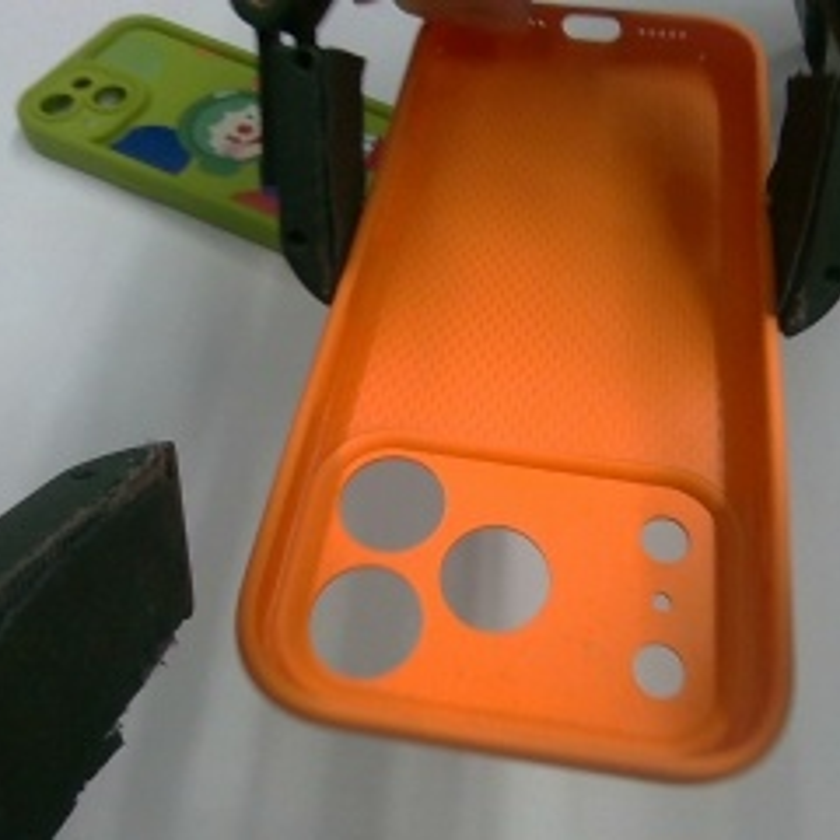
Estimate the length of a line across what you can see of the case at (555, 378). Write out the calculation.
Real size ≈ 7.5 cm
Endpoints: (322, 340), (781, 415)
Size in the image = √((781 − 322)² + (415 − 340)²) = 465 px
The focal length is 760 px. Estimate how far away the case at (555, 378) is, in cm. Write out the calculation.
Depth = focal length × real size ÷ size in the image = 760 × 7.5 ÷ 465 = 12.3 cm
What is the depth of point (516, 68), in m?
0.165
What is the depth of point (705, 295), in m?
0.143
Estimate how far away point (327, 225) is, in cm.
12.9
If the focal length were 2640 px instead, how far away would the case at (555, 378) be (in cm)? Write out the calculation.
Depth = focal length × real size ÷ size in the image = 2640 × 7.5 ÷ 465 = 42.6 cm
